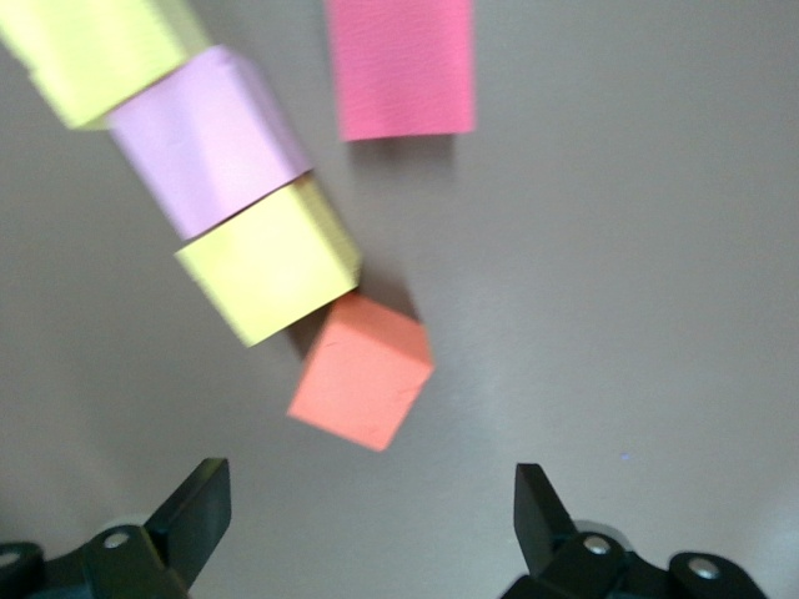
1. Checking alignment: is the orange block @ <370, 361> within 5 cm of the gripper's pointing line?
A) No B) Yes
B) Yes
2. How far should the orange block @ <370, 361> move left/right, up/down and forward/back, in the camera's frame, to reach where the purple block @ <206, 136> is?
A) 7.0 cm to the left / 10.6 cm down / 4.5 cm back B) 7.0 cm to the right / 10.6 cm up / 4.5 cm back C) 7.0 cm to the right / 10.6 cm down / 4.5 cm back D) 7.0 cm to the left / 10.6 cm up / 4.5 cm back
D) 7.0 cm to the left / 10.6 cm up / 4.5 cm back
3. With a reach of 6 cm from the fingertips, would the gripper be unable to touch the yellow block @ <279, 261> without moving the arm?
A) Yes B) No
A) Yes
